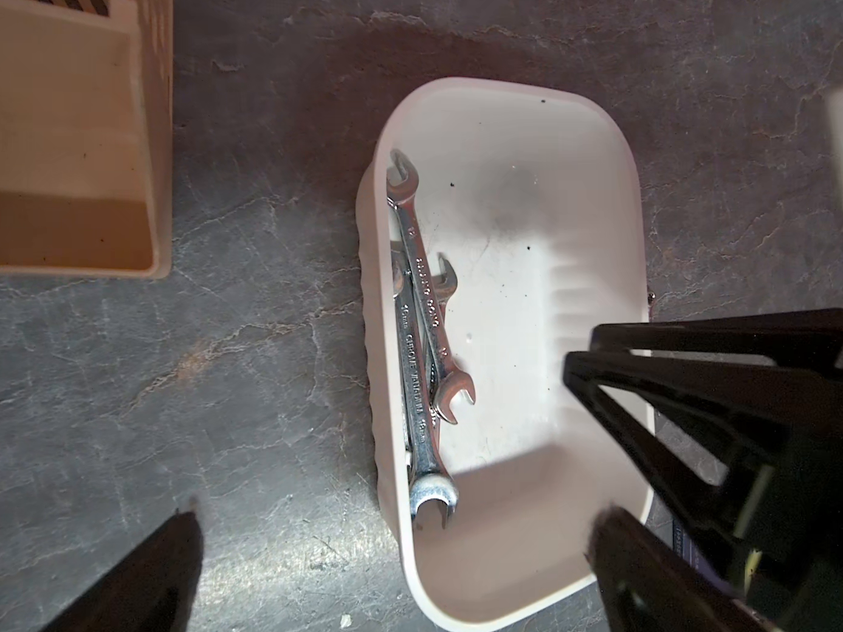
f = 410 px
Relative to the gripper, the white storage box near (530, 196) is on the right.
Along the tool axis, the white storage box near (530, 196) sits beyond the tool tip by 22.3 centimeters.
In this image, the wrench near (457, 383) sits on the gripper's right.
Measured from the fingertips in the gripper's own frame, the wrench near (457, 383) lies 3.6 centimeters to the right, 6.8 centimeters down and 13.9 centimeters forward.
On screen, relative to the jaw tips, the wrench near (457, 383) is higher.
